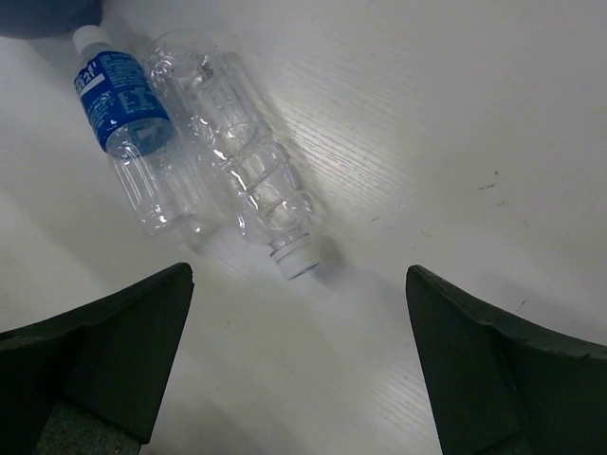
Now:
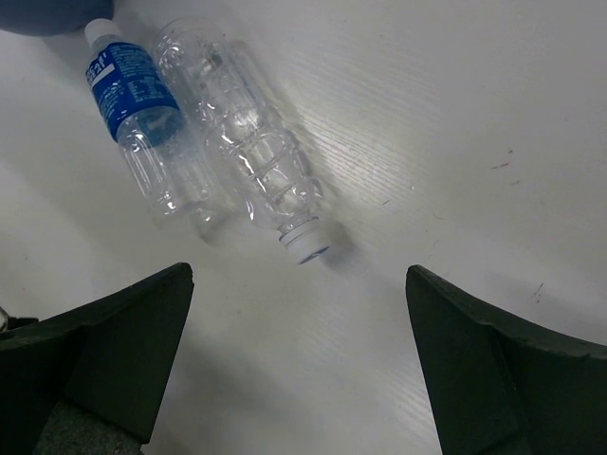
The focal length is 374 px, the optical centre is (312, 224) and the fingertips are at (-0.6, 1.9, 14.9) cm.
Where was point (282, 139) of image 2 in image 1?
[274, 153]
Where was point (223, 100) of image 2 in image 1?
[216, 115]
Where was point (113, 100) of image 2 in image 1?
[103, 110]
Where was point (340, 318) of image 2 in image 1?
[330, 330]
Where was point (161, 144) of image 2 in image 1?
[151, 154]
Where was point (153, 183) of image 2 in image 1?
[143, 196]
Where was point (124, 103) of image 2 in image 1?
[114, 114]
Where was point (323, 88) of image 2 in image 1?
[315, 104]
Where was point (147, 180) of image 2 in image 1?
[137, 193]
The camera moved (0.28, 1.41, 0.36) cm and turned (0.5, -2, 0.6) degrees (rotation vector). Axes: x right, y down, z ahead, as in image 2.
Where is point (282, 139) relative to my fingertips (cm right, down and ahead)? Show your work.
Same point in image 1: (274, 153)
Lens distortion: small
Corrected for the turn = (274, 153) rotated by (-0.5, 2, -0.6) degrees = (286, 157)
Shift in y = 157 − 139 = 18 px
Pixels from centre = 157 − 224 = -67 px
Depth = (focal length × move down − pixels from centre × move ahead) ÷ shift = (374 × 1.41 − (-67) × 0.36) ÷ 18 = (527.34 − (-24.12)) ÷ 18 = 551.46 ÷ 18 = 30.6 cm
Right of the camera = (x − centre x) × depth ÷ focal length = (282 − 312) × 30.6 ÷ 374 = -2.5 cm
Down from the camera = (y − centre y) × depth ÷ focal length = (139 − 224) × 30.6 ÷ 374 = -7.0 cm
From the fingertips = (right, down, depth) − fingertips = (-2.5, -7.0, 30.6) − (-0.6, 1.9, 14.9) = (-1.9, -8.9, 15.7) cm
Between the fingers? no
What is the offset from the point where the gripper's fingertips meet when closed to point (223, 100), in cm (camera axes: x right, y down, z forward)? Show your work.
Same point in image 1: (216, 115)
Lens distortion: small, but the parallax is too slight for a reliable depth
Depth by eye ≈ 32.1 cm
Right of the camera ≈ -7.7 cm
Down from the camera ≈ -10.8 cm
From the fingertips = (right, down, depth) − fingertips = (-7.7, -10.8, 32.1) − (-0.6, 1.9, 14.9) = (-7.1, -12.7, 17.2) cm
Between the fingers? no
